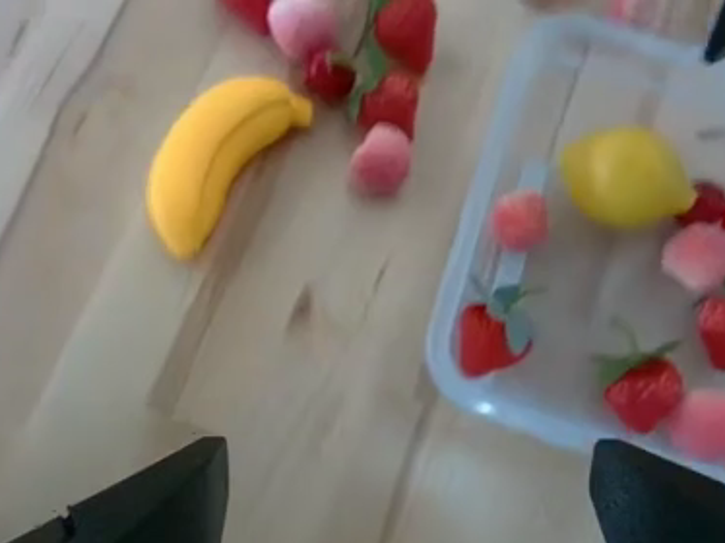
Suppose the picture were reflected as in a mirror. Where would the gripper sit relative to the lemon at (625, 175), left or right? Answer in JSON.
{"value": "right"}
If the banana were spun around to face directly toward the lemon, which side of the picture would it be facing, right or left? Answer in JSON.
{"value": "right"}
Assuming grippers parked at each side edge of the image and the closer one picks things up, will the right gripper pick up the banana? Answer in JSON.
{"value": "no"}
